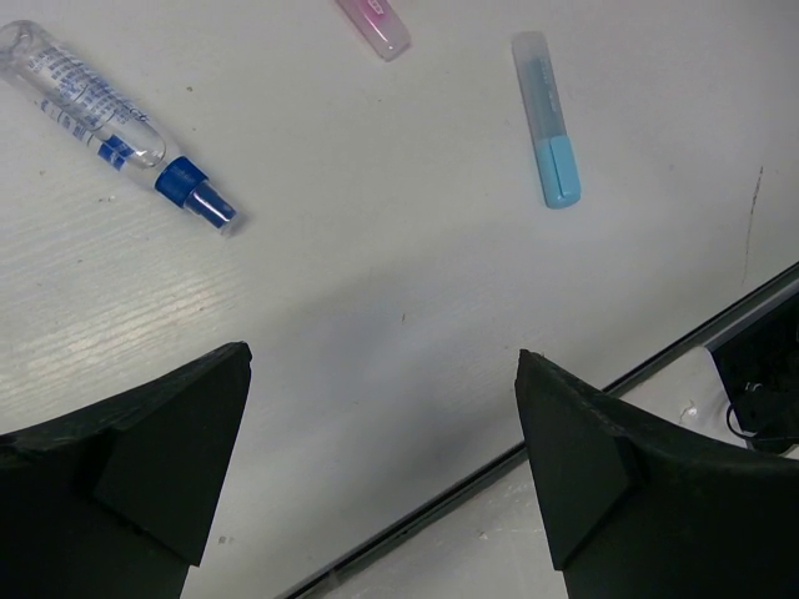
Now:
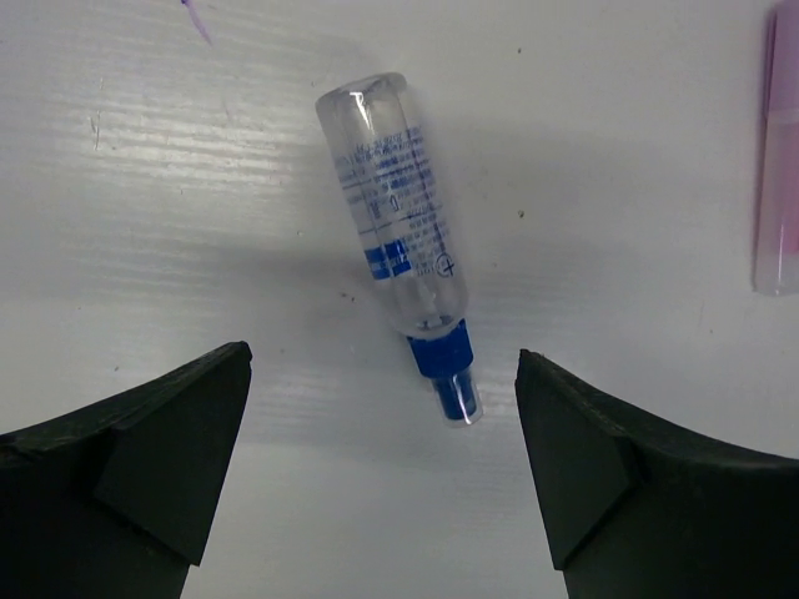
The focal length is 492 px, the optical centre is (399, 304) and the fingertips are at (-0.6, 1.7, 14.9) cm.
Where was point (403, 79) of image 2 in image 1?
[37, 28]
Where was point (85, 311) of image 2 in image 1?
out of view
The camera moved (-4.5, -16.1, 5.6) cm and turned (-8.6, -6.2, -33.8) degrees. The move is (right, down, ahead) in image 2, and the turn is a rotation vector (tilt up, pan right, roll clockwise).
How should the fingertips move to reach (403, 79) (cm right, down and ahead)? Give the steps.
In image 1: (37, 28)
Lens distortion: small
With the camera's turn undone = (37, 28) rotated by (8.6, 6.2, 33.8) degrees = (316, -216)
Shift in y = -216 - 79 = -295 px
Pixels from centre = -216 - 304 = -520 px
Depth = (focal length × move down - pixels from centre × move ahead) / shift = (492 × (-16.1) - (-520) × 5.6) / (-295) = (-7921.2 - (-2912)) / (-295) = -5009.2 / (-295) = 17.0 cm
Right of the camera = (x - centre x) × depth / focal length = (403 - 399) × 17.0 / 492 = 0.1 cm
Down from the camera = (y - centre y) × depth / focal length = (79 - 304) × 17.0 / 492 = -7.8 cm
From the fingertips = (right, down, depth) - fingertips = (0.1, -7.8, 17.0) - (-0.6, 1.7, 14.9) = (0.7, -9.5, 2.1) cm
Between the fingers? no
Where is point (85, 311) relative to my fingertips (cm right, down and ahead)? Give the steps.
In image 1: out of view, so can't triangulate
Depth ≈ 18.3 cm
Right of the camera = (x - centre x) × depth / focal length = (85 - 399) × 18.3 / 492 = -11.7 cm
Down from the camera = (y - centre y) × depth / focal length = (311 - 304) × 18.3 / 492 = 0.3 cm
From the fingertips = (right, down, depth) - fingertips = (-11.7, 0.3, 18.3) - (-0.6, 1.7, 14.9) = (-11.1, -1.4, 3.4) cm
Between the fingers? no
